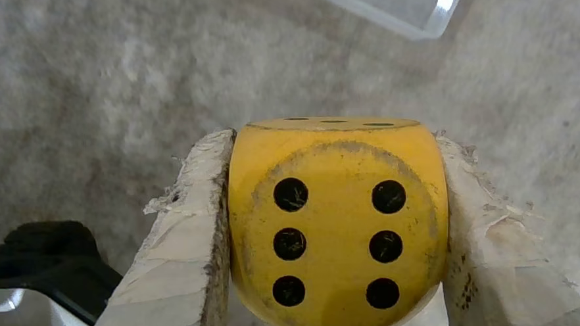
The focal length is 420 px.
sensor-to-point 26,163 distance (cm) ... 56
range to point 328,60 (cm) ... 53
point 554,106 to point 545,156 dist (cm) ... 6
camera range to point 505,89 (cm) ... 52
